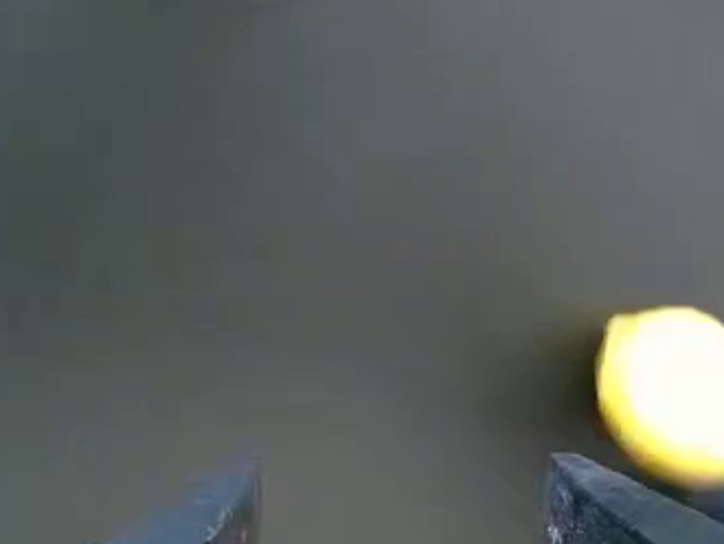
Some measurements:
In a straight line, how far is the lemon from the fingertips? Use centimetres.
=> 16.9 centimetres.
